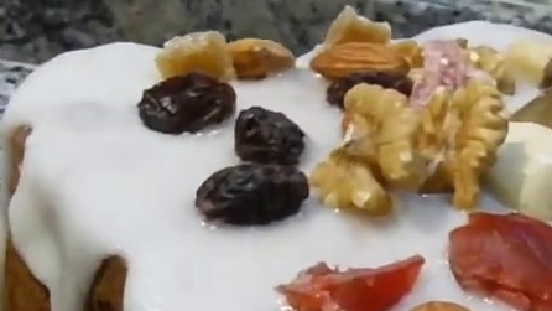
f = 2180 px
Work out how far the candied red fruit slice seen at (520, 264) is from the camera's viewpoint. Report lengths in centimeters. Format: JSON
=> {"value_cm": 43.4}
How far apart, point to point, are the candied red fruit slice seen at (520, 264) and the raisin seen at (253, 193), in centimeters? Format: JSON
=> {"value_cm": 5.6}
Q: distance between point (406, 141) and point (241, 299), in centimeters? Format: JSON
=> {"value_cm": 5.6}
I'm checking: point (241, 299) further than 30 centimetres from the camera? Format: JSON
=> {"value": true}
